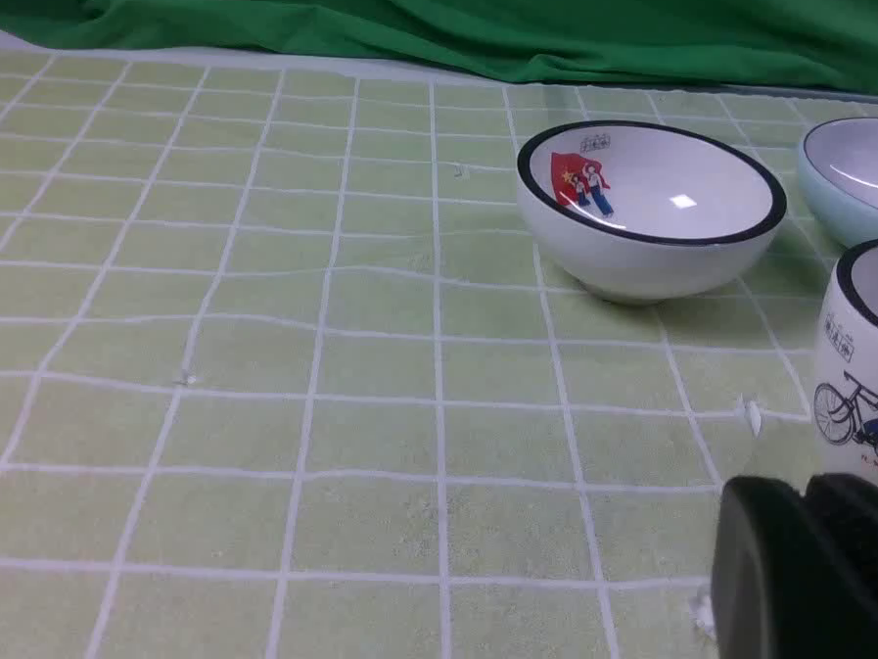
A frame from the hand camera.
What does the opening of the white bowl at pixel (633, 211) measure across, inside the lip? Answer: approx. 4.1 inches
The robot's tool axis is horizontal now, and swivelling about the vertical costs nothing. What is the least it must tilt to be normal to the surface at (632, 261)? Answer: approx. 17 degrees
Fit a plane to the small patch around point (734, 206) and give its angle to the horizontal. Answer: approx. 57 degrees
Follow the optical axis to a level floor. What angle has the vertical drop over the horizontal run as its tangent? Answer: approx. 38 degrees
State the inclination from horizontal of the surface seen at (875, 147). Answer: approx. 46 degrees
